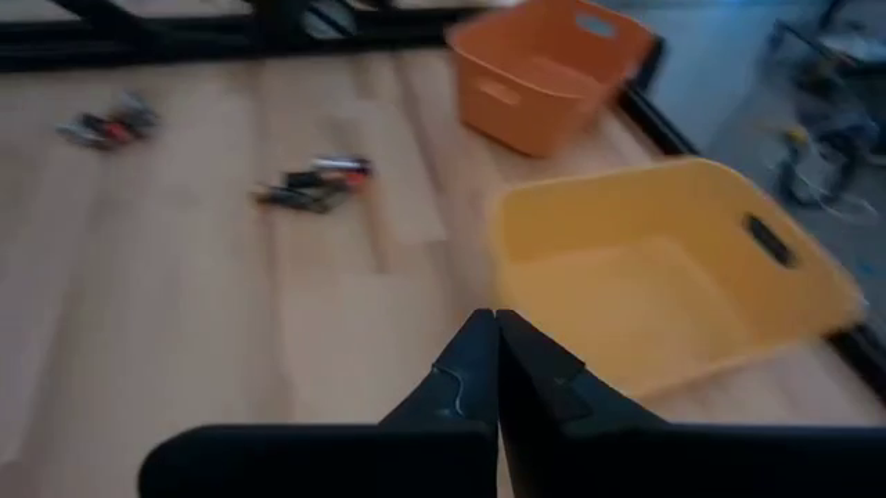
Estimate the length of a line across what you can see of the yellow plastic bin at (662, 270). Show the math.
True size ≈ 20.9 cm
Edges: (502, 304), (823, 250)
Size in pixels = sqrt((823 - 502)^2 + (304 - 250)^2) = 326 px
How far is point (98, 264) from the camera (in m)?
0.320
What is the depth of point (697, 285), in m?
0.354
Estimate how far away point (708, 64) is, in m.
2.364
